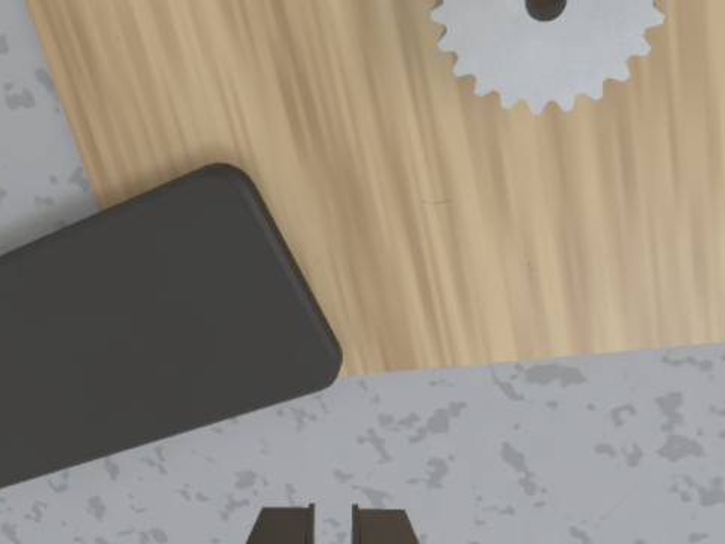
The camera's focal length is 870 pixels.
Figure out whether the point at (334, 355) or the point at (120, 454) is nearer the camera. The point at (334, 355)
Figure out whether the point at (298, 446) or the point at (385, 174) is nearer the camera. The point at (385, 174)
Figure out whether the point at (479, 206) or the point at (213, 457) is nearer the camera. The point at (479, 206)
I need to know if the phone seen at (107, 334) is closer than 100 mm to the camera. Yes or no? No
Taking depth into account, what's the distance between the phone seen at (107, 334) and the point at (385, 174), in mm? 98 mm
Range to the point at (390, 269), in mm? 241 mm
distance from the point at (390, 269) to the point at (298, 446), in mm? 73 mm
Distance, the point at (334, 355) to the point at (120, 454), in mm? 95 mm
